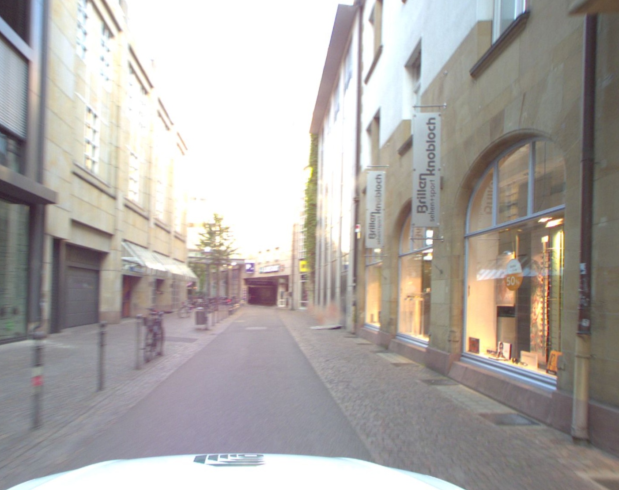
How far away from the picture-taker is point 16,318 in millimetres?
10421

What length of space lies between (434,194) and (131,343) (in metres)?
8.72

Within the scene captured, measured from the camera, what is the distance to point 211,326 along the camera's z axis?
19.3m

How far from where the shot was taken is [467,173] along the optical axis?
803 centimetres

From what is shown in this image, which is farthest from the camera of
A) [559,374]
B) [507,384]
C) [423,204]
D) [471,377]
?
[423,204]

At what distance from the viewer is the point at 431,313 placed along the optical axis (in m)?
9.07

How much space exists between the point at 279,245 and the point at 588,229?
38584 mm

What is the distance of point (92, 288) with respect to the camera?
16595 millimetres

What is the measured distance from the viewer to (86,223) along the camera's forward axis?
1474 centimetres

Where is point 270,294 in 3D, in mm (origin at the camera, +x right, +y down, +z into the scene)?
(-5546, 6522, 57241)

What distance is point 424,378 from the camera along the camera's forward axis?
792 cm

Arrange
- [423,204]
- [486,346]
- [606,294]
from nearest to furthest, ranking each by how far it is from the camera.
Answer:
[606,294] → [486,346] → [423,204]

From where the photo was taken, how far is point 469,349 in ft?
27.0

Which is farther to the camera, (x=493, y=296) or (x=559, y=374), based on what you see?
(x=493, y=296)

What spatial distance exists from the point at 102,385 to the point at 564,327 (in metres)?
6.08

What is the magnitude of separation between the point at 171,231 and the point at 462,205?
2315cm

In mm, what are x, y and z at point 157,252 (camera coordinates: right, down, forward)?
(-9321, 380, 24860)

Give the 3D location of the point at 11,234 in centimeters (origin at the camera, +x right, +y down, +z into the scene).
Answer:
(-828, -36, 1062)

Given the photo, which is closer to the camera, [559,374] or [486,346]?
[559,374]

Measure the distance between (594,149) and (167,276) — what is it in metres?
20.7

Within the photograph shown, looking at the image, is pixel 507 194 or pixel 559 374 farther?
pixel 507 194

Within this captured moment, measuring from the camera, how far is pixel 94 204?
50.7 ft

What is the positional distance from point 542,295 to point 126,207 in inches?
686
